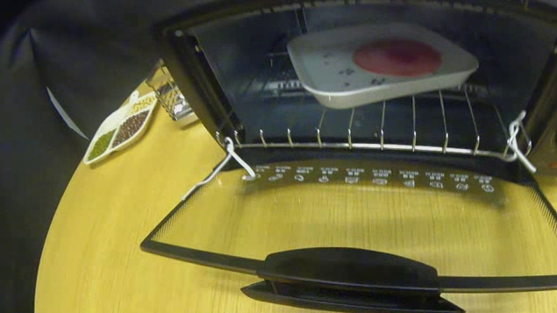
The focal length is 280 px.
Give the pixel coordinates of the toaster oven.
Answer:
[406, 74]

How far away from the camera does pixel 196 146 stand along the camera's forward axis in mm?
356

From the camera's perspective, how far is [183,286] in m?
0.219

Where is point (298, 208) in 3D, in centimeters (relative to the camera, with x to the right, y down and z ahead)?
(1.6, 4.8, 22.9)

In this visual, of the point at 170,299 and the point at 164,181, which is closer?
the point at 170,299

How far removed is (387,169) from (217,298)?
189 millimetres

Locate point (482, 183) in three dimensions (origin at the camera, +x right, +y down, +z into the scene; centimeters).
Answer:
(16.7, 2.0, 18.9)

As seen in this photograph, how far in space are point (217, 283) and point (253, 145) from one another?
143 mm

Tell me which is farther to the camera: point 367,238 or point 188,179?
point 188,179

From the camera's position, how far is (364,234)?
0.629 feet

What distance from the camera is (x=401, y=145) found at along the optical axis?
0.706 feet

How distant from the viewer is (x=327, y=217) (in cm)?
21.3

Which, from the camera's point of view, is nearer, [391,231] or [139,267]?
[391,231]

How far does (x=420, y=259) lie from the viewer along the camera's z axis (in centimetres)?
16.2

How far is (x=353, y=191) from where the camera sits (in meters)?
0.225

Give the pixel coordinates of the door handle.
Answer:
(349, 269)

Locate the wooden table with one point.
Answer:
(90, 280)

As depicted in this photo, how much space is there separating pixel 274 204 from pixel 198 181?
0.378ft

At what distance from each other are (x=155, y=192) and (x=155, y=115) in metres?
0.208

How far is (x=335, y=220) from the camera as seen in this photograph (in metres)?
0.209
